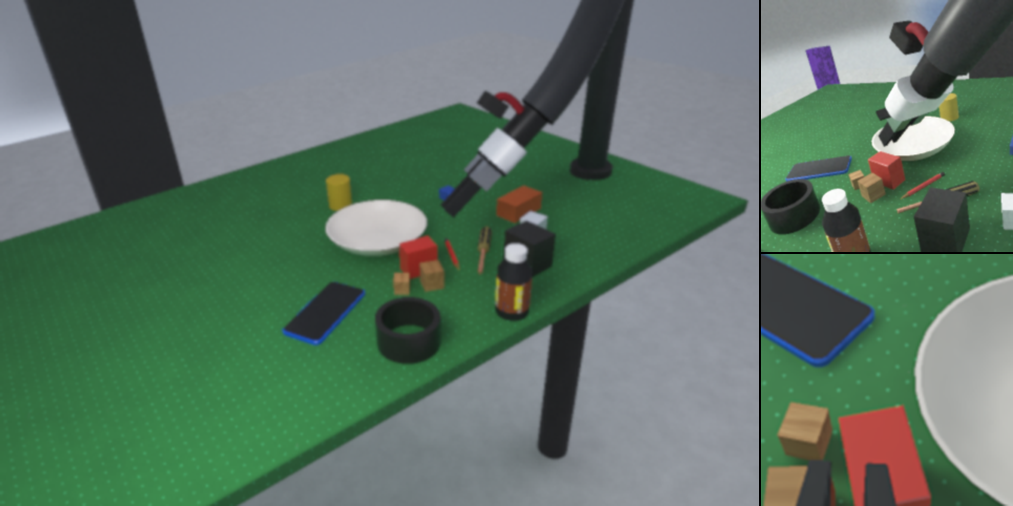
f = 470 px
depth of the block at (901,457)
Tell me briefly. Maybe 9.4 inches.
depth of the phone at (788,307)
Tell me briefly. Maybe 14.7 inches.
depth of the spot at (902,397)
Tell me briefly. Maybe 12.9 inches.
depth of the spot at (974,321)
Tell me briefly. Maybe 13.1 inches.
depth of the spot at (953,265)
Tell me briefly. Maybe 16.1 inches.
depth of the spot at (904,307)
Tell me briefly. Maybe 15.0 inches.
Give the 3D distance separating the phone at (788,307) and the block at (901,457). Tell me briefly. I get 7.4 inches.
